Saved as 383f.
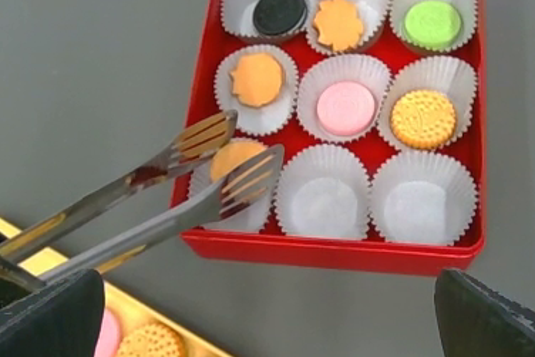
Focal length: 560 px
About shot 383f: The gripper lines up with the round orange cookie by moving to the right.
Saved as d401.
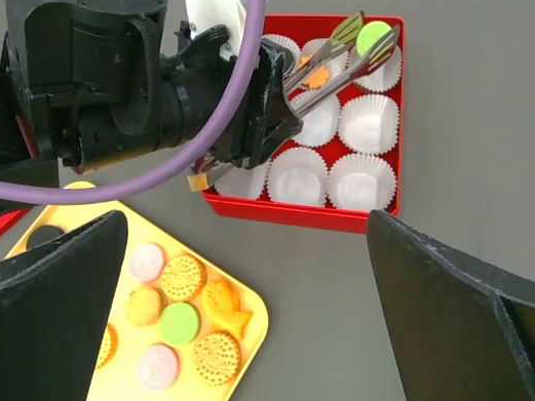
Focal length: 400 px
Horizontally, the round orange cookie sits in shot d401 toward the left.
